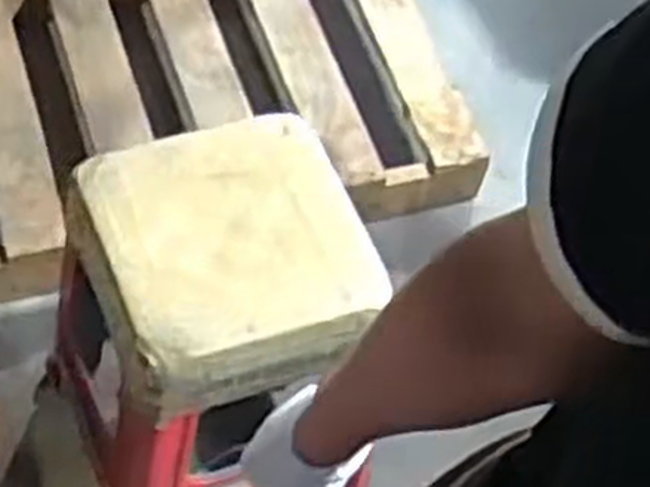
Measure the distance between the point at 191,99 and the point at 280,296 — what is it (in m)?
0.817

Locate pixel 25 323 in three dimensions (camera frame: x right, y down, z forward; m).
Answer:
(-0.469, 0.124, 1.718)

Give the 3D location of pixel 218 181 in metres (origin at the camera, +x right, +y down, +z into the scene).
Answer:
(-0.117, -0.067, 1.225)

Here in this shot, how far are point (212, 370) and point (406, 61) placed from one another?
3.400 feet

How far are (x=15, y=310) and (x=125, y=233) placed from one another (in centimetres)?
60.3

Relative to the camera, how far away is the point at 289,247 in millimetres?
1211

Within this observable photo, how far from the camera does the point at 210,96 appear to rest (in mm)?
1869

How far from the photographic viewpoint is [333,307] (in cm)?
119.0

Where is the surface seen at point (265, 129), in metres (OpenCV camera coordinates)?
(-0.068, -0.127, 1.279)

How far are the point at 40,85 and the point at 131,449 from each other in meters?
0.736

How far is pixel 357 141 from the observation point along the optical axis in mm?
1857

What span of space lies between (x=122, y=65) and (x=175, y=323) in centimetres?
96.7

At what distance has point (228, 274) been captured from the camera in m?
1.166

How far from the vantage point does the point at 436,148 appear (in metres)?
1.906

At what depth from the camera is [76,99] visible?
1.930m

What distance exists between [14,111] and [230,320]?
0.834m

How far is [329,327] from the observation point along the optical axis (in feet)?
3.861

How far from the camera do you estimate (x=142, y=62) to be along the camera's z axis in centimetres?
201.3
